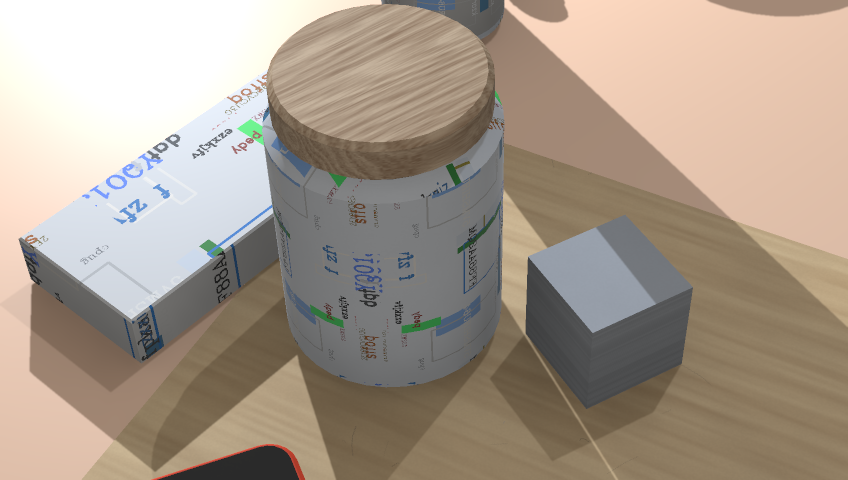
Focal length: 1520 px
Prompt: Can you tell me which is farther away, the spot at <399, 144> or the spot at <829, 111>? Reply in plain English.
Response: Comparing how far the spot at <399, 144> and the spot at <829, 111> are from the camera, the farther is the spot at <829, 111>.

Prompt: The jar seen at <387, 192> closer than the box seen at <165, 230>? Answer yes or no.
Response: Yes.

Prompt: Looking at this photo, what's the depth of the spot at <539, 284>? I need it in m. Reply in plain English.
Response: The picture puts the spot at <539, 284> at a depth of 0.508 metres.

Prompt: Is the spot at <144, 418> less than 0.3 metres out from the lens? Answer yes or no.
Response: No.

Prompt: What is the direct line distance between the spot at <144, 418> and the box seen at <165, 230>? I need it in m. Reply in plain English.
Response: Measured point to point, the spot at <144, 418> and the box seen at <165, 230> are 0.070 metres apart.

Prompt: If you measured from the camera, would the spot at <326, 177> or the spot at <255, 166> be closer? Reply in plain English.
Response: The nearer to the camera, of the spot at <326, 177> and the spot at <255, 166>, is the spot at <326, 177>.

